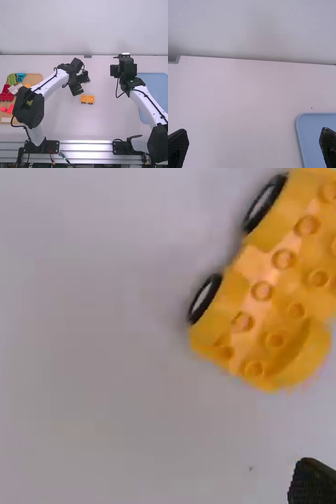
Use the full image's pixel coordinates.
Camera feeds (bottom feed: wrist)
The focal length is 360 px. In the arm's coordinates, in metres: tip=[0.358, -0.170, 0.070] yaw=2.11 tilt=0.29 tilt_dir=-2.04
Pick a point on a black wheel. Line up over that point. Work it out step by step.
Black wheel: pixel (206, 297)
Spot straight below the gripper: (148, 373)
Error right in the picture ≈ 0.027 m
Error up in the picture ≈ 0.042 m
Picture right, in the arm's axes = (cos(yaw), sin(yaw)) = (cos(2.11), sin(2.11)) = (-0.513, 0.858)
Picture up, in the arm's axes = (-sin(yaw), cos(yaw)) = (-0.858, -0.513)
Move = error right × picture right + error up × picture up = 0.027 × (-0.513, 0.858) + 0.042 × (-0.858, -0.513) = (-0.050, 0.002) m
Target = tip + move = (0.358, -0.170) + (-0.050, 0.002) = (0.308, -0.168) m
Length of the move = √((-0.050)² + 0.002²) = 0.050 m
Lined up before moving (within 0.02 m)? 0.050 ≥ 0.02, so no
